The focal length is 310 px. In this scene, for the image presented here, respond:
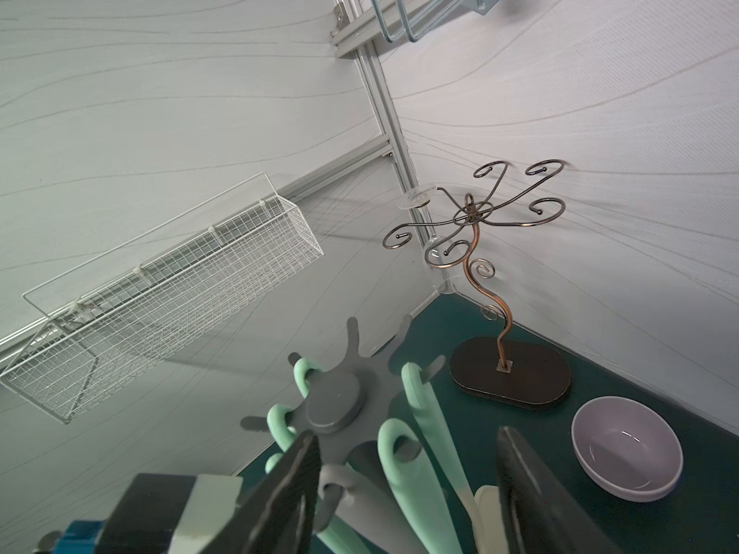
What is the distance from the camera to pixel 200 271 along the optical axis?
0.58 meters

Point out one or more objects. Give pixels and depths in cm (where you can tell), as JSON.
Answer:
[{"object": "white wire basket", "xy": [164, 307]}, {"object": "bronze stand", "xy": [509, 374], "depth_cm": 56.0}, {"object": "grey bowl", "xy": [631, 446], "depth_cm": 39.2}]

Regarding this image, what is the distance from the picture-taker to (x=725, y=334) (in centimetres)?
32.7

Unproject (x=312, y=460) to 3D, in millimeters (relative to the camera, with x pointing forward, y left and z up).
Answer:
(98, 16, -52)

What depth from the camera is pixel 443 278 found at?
2.667ft

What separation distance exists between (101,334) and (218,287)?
0.17 metres

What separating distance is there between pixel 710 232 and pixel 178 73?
72.0 cm

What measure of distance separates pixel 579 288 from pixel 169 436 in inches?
30.61

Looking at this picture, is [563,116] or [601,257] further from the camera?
[601,257]

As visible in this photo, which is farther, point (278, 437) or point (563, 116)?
point (563, 116)

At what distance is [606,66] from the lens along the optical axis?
0.29m

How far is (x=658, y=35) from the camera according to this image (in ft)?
0.81

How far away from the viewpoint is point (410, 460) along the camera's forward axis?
12.1 centimetres

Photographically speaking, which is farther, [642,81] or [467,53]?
[467,53]

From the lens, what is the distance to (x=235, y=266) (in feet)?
1.97

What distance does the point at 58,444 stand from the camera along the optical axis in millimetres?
565

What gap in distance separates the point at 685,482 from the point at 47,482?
945mm

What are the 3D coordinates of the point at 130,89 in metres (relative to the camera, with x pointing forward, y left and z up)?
(0.477, 0.336, 0.250)
